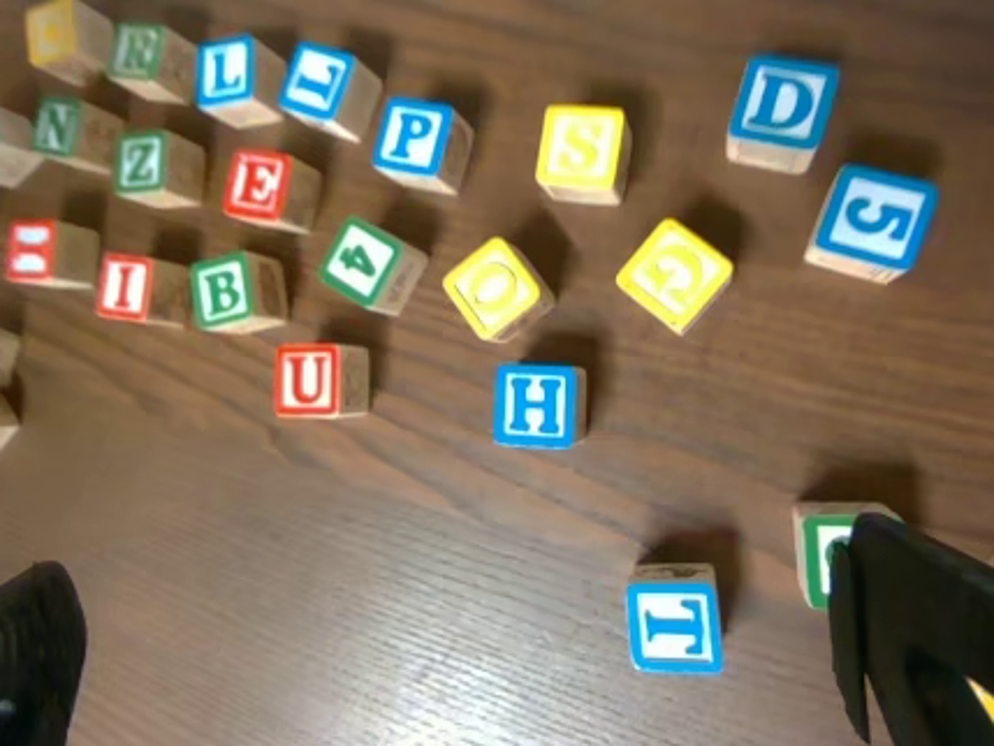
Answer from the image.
Of the yellow cube at <497, 290> and the block at <784, 100>, how many sit further left in the photo than the block at <784, 100>: none or one? Answer: one
From the camera's view, does putting your hand on the right side of the block at <784, 100> and pushing move the block at <784, 100> toward the yellow cube at <497, 290>? Answer: yes
